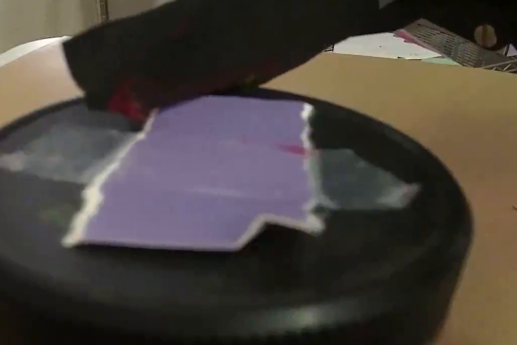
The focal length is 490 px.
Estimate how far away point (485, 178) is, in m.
0.231
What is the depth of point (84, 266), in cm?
5.2
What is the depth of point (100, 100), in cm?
7.7
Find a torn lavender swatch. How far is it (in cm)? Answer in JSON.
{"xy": [212, 169], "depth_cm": 6.8}
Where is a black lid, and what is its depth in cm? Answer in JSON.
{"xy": [298, 323], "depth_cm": 4.9}
